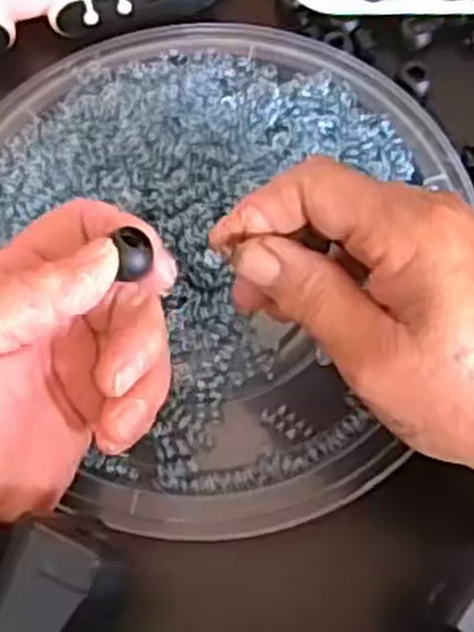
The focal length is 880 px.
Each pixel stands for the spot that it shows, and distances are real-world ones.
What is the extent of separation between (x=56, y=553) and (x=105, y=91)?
21.9 centimetres

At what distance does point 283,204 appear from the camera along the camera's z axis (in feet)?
0.929

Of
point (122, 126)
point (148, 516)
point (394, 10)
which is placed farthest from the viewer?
point (394, 10)

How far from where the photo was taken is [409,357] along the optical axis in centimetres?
26.6

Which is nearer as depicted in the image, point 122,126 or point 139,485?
point 139,485

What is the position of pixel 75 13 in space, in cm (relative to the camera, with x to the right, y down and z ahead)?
(-7.9, -14.9, 42.0)

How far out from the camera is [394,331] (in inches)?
10.56

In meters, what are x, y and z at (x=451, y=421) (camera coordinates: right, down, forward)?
(0.065, 0.031, 0.271)

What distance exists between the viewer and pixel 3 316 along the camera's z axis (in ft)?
0.868

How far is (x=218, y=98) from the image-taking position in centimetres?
39.7

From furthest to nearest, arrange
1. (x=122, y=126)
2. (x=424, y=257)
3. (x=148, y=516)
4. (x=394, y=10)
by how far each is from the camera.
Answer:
(x=394, y=10), (x=122, y=126), (x=148, y=516), (x=424, y=257)

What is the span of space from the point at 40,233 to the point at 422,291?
0.419 feet

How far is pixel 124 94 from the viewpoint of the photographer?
1.287ft

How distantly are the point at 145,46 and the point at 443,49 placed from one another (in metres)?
0.155

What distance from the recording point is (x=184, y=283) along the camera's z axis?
377 mm

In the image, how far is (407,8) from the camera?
425 millimetres

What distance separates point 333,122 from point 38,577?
0.782ft

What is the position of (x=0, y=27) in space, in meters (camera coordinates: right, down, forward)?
(-0.116, -0.141, 0.418)

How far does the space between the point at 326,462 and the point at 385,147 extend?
14.3cm

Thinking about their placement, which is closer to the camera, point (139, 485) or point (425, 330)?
point (425, 330)

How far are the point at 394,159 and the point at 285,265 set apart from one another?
130 millimetres

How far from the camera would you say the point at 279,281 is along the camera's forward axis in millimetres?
289

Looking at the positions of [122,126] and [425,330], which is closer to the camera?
[425,330]
